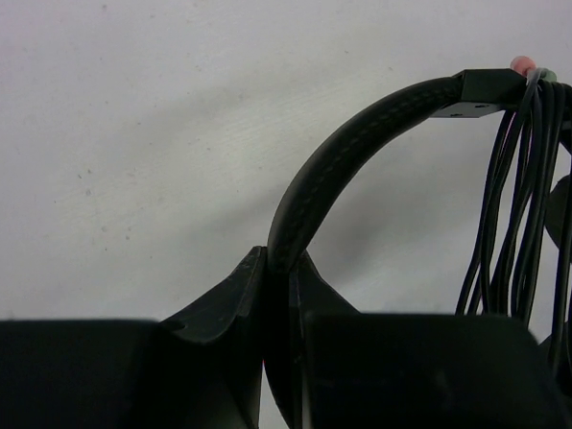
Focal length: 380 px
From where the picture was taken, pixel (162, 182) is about 30.3 centimeters away.
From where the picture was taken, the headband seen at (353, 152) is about 11.4 centimeters away.
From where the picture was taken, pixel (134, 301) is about 30.3 centimeters away.
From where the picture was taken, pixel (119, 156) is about 29.7 centimeters away.
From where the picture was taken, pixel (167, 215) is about 30.4 centimeters away.
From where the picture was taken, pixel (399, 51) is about 33.0 centimeters away.
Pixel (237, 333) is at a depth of 7.1 centimeters.
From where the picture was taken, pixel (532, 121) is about 12.6 centimeters away.
